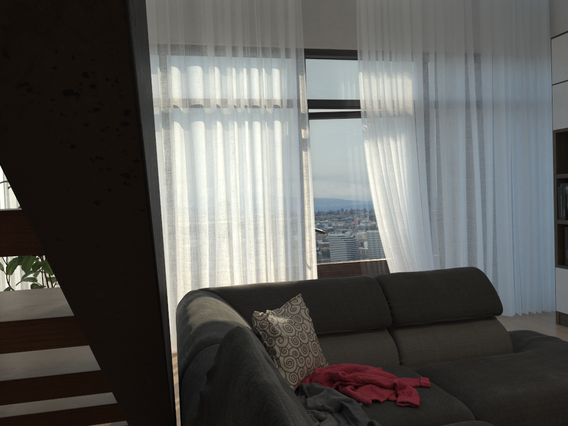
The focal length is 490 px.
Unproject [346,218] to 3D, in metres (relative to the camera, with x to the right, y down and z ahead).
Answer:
(0.59, 0.06, 4.65)

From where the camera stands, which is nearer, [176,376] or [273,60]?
[176,376]

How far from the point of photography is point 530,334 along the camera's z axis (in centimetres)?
275

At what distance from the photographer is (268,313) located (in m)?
2.20

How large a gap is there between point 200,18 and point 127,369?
3.65 m

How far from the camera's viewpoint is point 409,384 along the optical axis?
1966mm

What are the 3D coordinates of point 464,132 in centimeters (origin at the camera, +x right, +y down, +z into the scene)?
(163, -73, 444)

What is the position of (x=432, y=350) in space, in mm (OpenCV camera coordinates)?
(750, 697, 2486)

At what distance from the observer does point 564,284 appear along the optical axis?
4198 mm

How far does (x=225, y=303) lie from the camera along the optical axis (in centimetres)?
230

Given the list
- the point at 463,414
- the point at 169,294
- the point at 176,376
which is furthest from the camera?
the point at 169,294

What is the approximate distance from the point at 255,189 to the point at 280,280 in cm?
82

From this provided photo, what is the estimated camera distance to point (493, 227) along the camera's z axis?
4.63 m

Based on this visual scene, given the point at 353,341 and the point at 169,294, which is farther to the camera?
the point at 169,294

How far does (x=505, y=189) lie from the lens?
451cm

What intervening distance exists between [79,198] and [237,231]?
3577mm

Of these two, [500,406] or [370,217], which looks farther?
[370,217]

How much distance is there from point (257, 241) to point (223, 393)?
133 inches

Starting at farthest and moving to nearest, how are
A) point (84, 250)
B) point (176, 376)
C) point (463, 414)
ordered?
point (176, 376) > point (463, 414) > point (84, 250)

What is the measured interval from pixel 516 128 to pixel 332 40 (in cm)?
195

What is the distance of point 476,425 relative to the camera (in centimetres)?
167

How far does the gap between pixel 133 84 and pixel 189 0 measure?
4.11 m

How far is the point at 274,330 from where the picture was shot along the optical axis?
2108 millimetres
